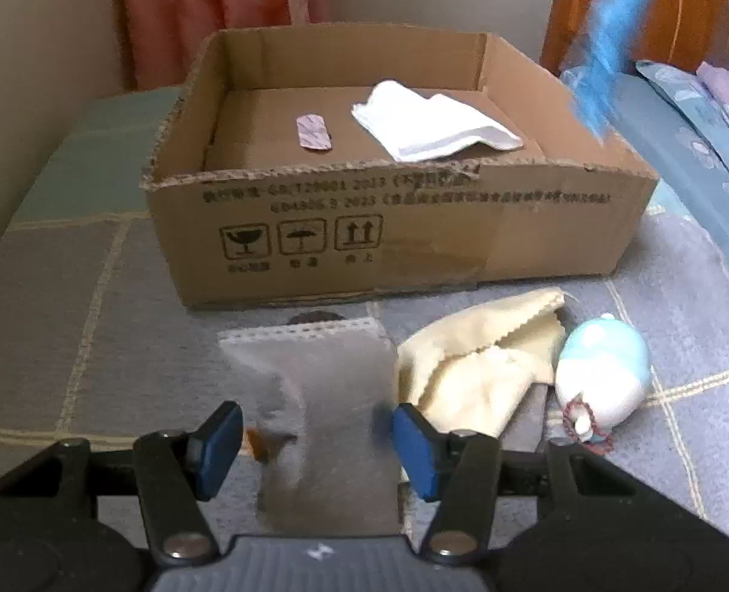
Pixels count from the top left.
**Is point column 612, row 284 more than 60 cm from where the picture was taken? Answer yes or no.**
No

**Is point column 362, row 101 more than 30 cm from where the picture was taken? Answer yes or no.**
Yes

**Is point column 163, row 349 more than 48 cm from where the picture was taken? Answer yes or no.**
No

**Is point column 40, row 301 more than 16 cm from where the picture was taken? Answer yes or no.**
Yes

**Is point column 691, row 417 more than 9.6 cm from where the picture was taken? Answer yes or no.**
Yes

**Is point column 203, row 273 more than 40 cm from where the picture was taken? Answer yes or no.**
No

